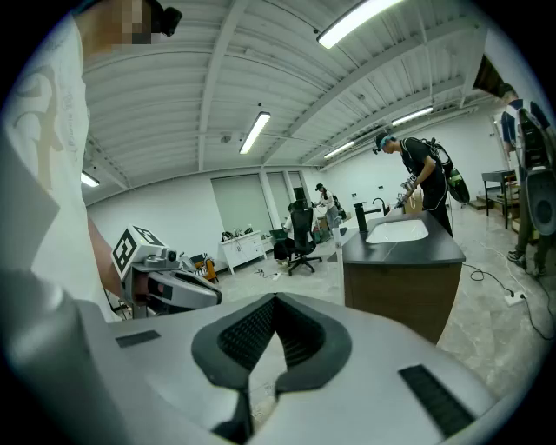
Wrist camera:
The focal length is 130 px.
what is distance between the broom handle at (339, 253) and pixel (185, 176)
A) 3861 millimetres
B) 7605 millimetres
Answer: A)
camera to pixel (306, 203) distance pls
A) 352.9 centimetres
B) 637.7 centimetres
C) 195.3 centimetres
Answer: C)
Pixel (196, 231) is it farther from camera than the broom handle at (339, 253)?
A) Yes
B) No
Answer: A)
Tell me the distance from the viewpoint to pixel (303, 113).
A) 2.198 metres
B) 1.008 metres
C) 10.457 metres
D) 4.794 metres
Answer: A)
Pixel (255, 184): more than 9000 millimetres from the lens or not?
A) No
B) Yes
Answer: A)
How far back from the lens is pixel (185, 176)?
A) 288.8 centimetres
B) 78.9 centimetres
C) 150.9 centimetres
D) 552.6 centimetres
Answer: A)
